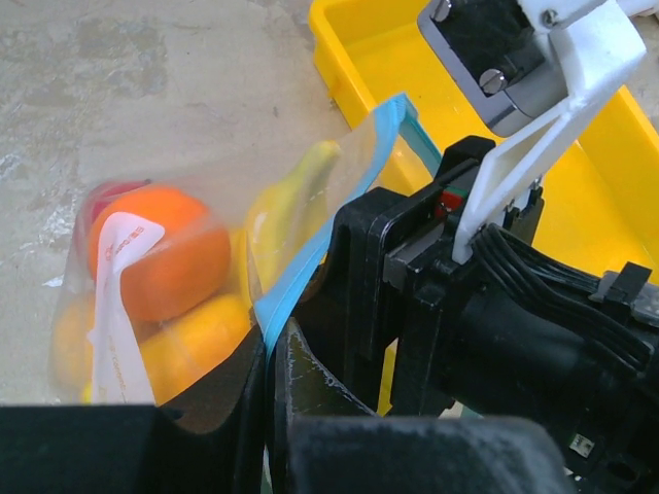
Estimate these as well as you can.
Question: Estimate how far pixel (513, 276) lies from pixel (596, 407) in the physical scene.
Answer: 1.5 inches

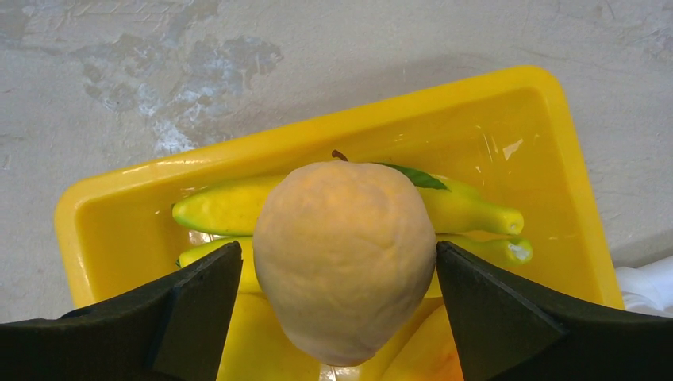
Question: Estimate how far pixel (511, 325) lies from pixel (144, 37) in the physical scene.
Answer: 10.1 inches

